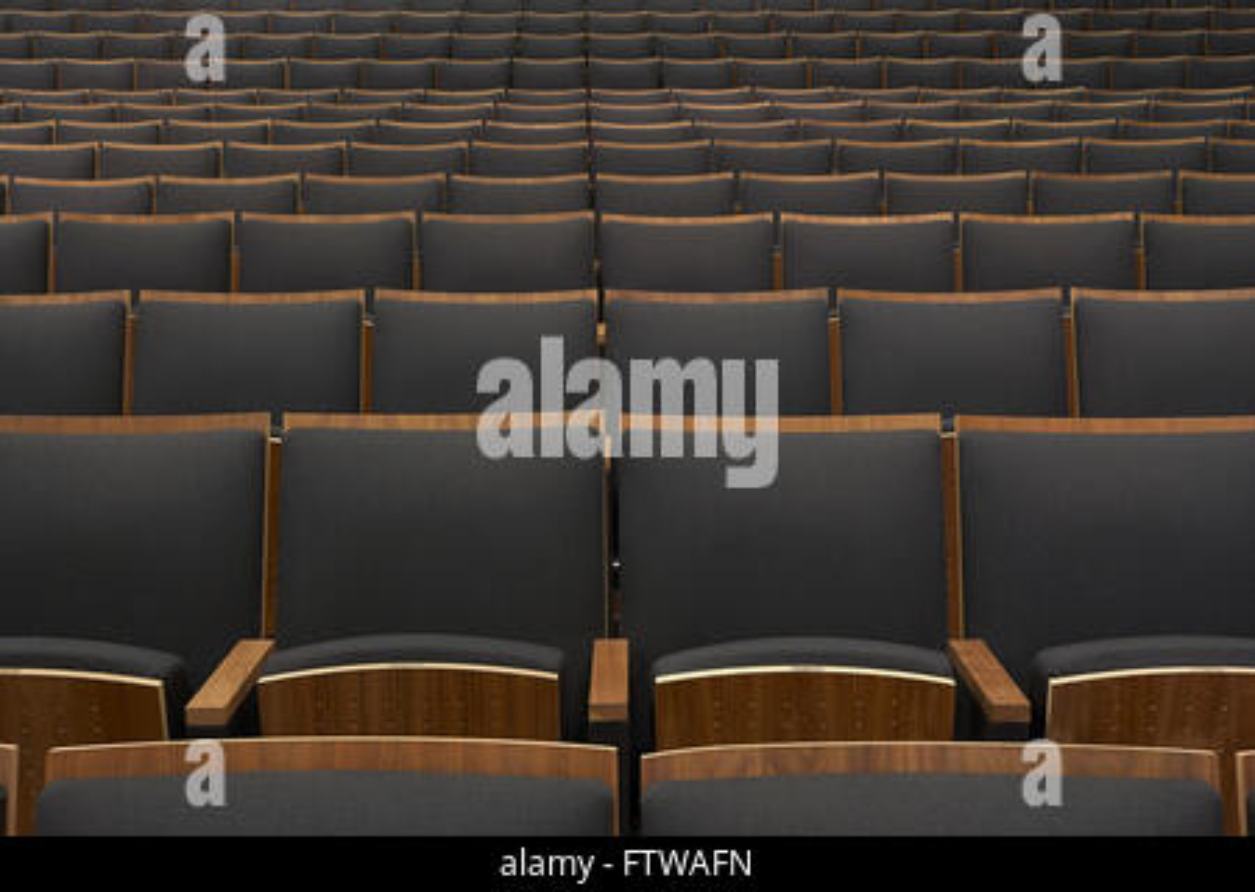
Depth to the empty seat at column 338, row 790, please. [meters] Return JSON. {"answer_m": 1.78}
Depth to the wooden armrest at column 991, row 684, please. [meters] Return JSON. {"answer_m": 2.53}
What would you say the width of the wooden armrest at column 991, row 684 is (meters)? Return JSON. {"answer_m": 0.05}
